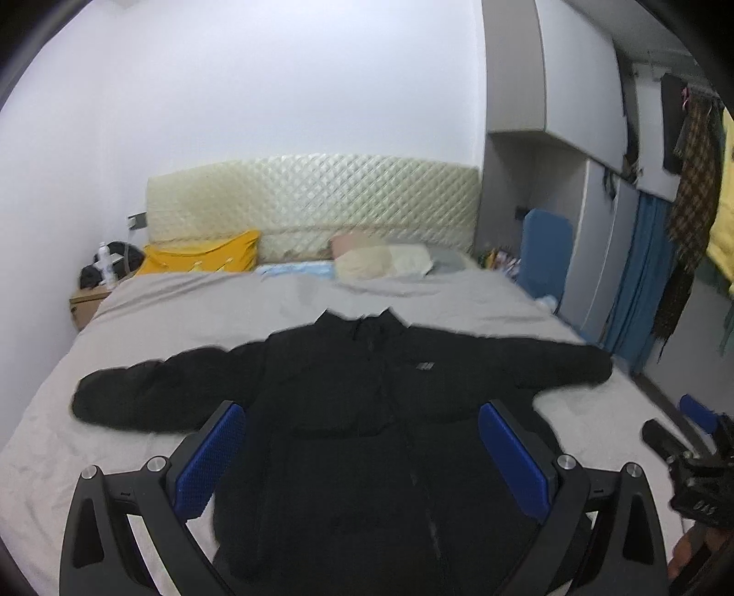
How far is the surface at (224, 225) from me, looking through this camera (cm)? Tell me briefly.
Roughly 118.5 centimetres from the viewpoint.

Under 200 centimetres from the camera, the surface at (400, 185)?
Yes

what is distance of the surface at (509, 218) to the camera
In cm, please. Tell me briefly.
About 145.1 centimetres from the camera.

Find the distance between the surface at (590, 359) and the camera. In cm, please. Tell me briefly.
Estimated at 56.2 centimetres.

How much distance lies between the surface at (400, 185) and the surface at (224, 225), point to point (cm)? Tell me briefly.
Roughly 87.3 centimetres in a straight line.

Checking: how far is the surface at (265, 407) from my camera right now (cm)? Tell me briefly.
Roughly 44.8 centimetres.

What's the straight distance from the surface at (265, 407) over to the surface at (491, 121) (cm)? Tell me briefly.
Roughly 161.6 centimetres.

